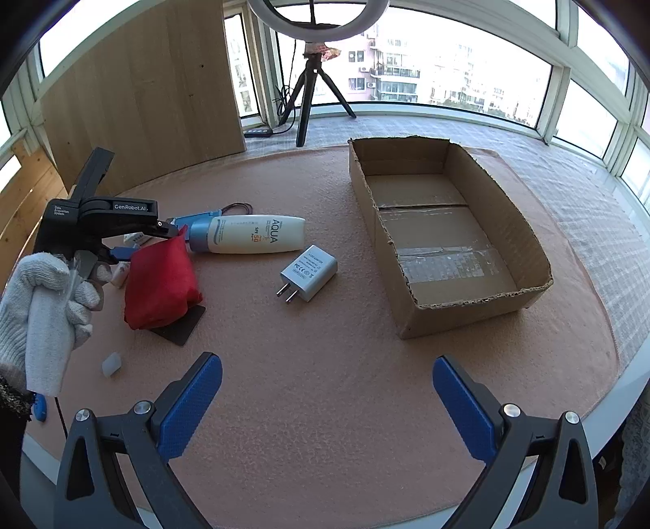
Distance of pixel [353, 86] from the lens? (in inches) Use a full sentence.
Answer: Measured from the camera, pixel [353, 86] is 19.0 in away.
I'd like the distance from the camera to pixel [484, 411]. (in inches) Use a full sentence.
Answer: Seen from the camera, pixel [484, 411] lies at a depth of 2.4 in.
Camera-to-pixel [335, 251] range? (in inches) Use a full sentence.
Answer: In this image, the depth of pixel [335, 251] is roughly 11.0 in.
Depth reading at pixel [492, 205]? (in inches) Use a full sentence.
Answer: The distance from the camera to pixel [492, 205] is 10.1 in.
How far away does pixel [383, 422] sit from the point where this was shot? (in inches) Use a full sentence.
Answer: The estimated depth of pixel [383, 422] from the camera is 7.1 in.
